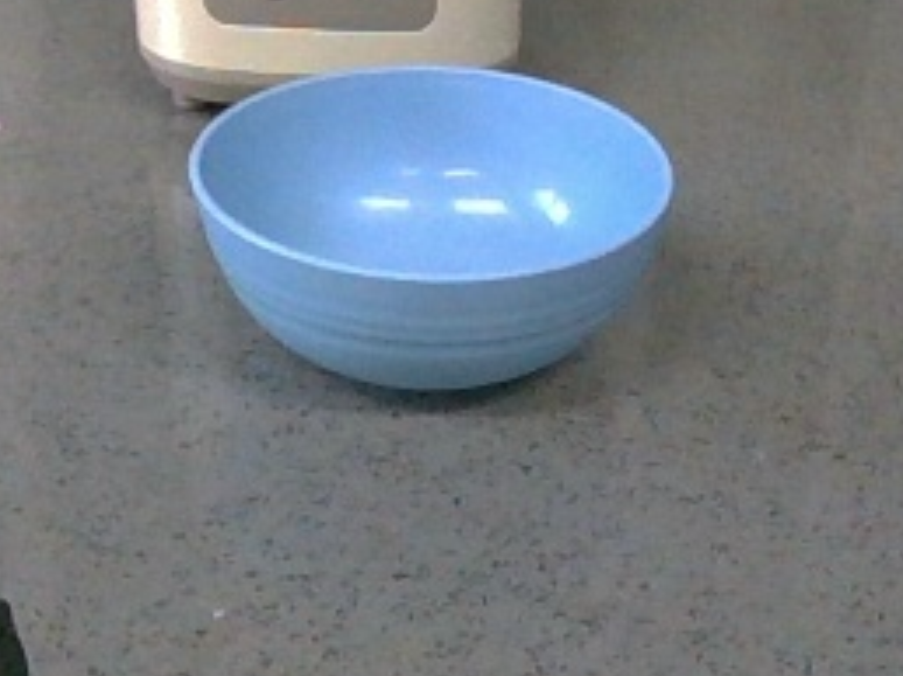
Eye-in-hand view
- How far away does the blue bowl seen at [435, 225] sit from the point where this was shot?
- 45.2cm.
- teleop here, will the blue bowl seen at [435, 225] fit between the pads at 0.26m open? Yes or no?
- yes
